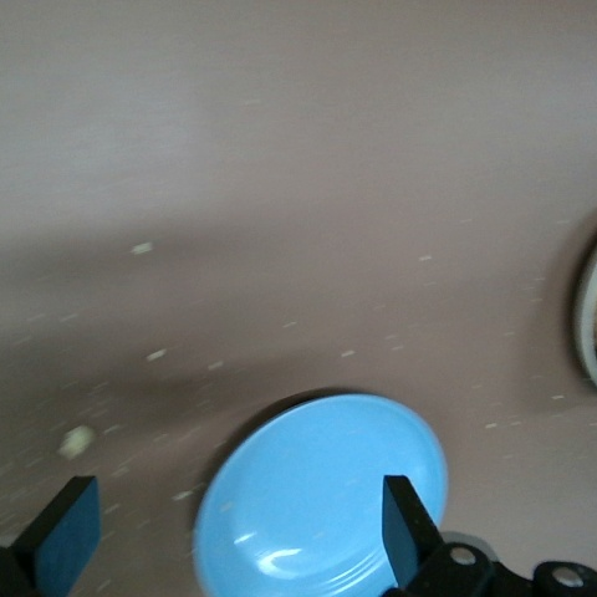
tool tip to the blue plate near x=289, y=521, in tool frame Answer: Head 2.3 centimetres right, 12.3 centimetres down and 19.5 centimetres forward.
